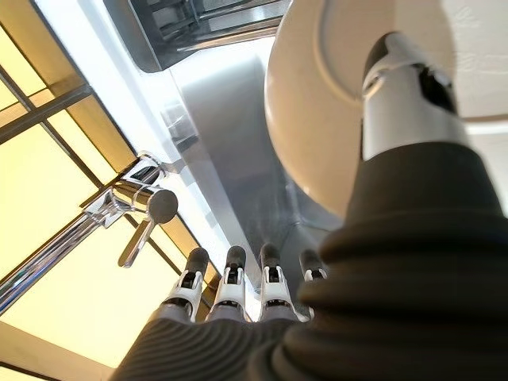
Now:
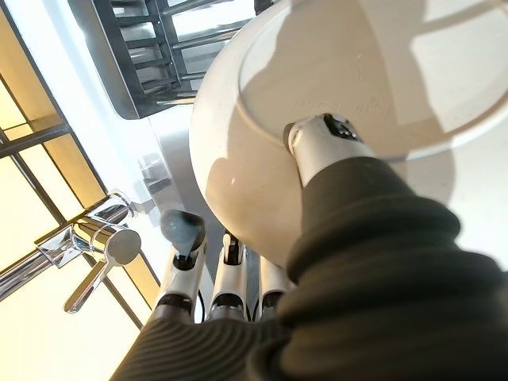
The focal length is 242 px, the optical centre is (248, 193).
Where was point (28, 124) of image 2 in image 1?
[48, 89]
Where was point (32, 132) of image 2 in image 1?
[54, 97]
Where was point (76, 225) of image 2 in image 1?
[114, 187]
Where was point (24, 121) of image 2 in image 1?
[44, 86]
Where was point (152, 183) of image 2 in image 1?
[179, 141]
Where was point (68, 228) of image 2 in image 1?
[108, 191]
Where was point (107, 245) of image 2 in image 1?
[148, 206]
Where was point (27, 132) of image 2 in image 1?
[50, 98]
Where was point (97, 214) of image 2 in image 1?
[132, 176]
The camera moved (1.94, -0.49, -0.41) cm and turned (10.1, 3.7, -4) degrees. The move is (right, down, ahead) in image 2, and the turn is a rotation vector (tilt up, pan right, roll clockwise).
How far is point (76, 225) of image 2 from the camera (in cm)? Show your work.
Match in image 1: (114, 187)
Lens distortion: small
With the camera's turn undone = (114, 187) rotated by (-10.1, -3.7, 4) degrees = (91, 220)
Parallax in x = 91 - 76 = 15 px
Pixels from centre = 91 - 248 = -157 px
Depth = (focal length · move right - pixels from centre · move ahead) / parallax = (242 · 1.94 - (-157) · (-0.41)) / 15 = (469.48 - 64.37) / 15 = 405.11 / 15 = 27.0 cm
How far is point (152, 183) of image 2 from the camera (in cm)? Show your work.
Match in image 1: (179, 141)
Lens distortion: small
With the camera's turn undone = (179, 141) rotated by (-10.1, -3.7, 4) degrees = (166, 179)
Parallax in x = 166 - 152 = 14 px
Pixels from centre = 166 - 248 = -82 px
Depth = (focal length · move right - pixels from centre · move ahead) / parallax = (242 · 1.94 - (-82) · (-0.41)) / 14 = (469.48 - 33.62) / 14 = 435.86 / 14 = 31.1 cm
